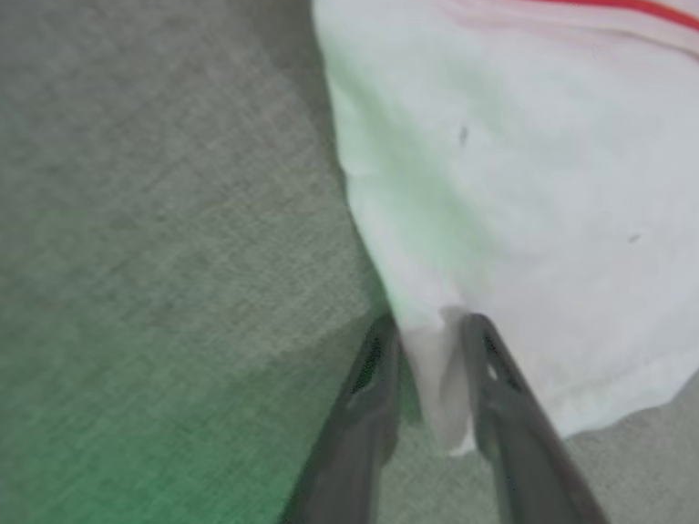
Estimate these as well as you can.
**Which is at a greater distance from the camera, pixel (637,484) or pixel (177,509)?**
Pixel (637,484).

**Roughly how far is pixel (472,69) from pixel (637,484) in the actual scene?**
144 mm.

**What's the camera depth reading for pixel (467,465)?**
114 mm.

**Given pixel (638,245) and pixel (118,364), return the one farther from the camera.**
Pixel (638,245).

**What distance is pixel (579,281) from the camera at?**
109 mm.

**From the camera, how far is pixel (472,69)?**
94 mm.

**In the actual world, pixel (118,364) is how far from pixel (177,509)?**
33 mm.

